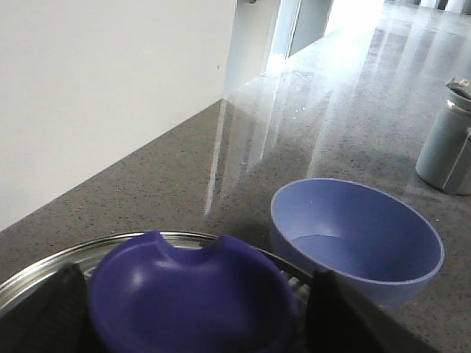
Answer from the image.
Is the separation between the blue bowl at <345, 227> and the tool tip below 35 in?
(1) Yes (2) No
(1) Yes
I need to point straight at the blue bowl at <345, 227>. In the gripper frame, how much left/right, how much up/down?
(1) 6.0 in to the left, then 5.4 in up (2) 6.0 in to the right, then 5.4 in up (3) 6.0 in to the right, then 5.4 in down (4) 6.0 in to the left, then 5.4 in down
(3) 6.0 in to the right, then 5.4 in down
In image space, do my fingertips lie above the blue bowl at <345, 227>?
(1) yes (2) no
(2) no
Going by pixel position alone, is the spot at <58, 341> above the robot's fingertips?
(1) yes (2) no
(2) no
